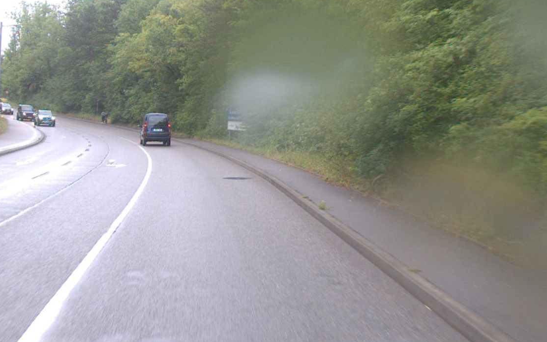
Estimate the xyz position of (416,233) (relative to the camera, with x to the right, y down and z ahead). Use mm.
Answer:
(1838, 754, 10457)

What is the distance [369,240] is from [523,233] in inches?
71.3

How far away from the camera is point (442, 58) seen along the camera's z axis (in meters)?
14.7

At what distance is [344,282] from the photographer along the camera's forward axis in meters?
7.86

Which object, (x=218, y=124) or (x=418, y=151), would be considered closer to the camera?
(x=418, y=151)

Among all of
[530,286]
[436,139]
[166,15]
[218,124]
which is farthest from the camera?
[166,15]

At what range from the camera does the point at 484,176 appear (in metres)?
11.0

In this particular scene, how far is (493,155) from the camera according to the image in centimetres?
1209

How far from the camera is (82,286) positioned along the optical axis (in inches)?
288

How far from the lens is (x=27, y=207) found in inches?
545

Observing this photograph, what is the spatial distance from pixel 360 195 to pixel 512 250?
22.3 ft

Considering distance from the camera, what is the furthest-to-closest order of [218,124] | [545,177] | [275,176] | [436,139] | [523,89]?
[218,124]
[275,176]
[436,139]
[523,89]
[545,177]

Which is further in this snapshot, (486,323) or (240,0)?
(240,0)

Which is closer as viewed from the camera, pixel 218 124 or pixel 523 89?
pixel 523 89

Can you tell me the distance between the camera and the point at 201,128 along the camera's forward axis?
54.7 meters

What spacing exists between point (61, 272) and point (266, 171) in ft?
49.5

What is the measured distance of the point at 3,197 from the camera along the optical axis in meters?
15.2

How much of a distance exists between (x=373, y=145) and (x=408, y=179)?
1.00 metres

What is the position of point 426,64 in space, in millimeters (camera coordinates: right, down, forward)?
(2843, -1893, 14940)

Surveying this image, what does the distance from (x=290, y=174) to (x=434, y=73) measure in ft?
23.2

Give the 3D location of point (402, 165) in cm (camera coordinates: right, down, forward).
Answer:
(246, -11, 1541)

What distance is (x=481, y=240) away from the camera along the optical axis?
9878 mm

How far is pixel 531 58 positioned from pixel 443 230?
3.69 metres
